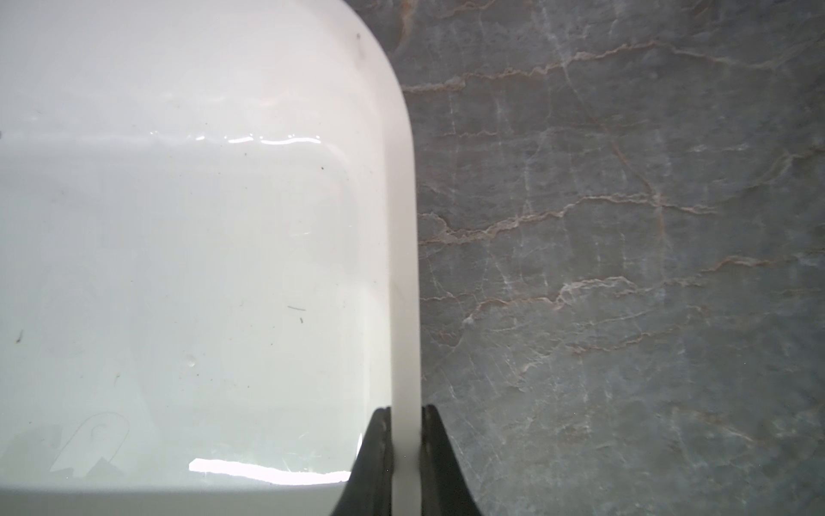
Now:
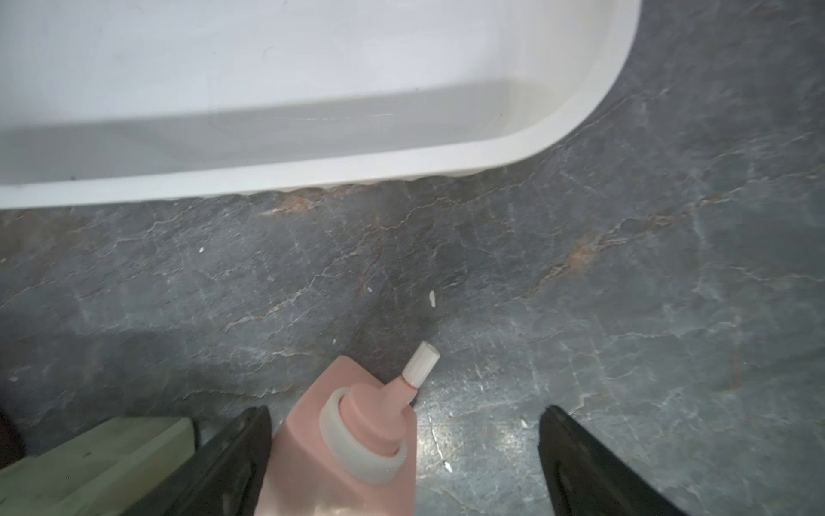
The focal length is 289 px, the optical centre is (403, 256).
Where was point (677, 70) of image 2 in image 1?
[488, 480]
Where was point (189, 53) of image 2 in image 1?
out of view
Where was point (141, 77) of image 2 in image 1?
out of view
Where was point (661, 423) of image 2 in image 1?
out of view
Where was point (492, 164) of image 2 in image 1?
moved
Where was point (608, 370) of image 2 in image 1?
out of view
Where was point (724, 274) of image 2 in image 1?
out of view
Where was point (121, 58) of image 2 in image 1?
out of view
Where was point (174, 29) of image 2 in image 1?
out of view
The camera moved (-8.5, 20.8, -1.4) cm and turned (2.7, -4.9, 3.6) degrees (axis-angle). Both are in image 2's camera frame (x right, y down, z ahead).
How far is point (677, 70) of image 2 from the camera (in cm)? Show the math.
Same point in image 1: (488, 480)
Lens distortion: small, but non-square pixels can throw off triangulation
Depth ≈ 15.6 cm
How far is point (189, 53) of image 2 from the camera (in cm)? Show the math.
Same point in image 1: out of view, so can't triangulate
Depth ≈ 17.4 cm
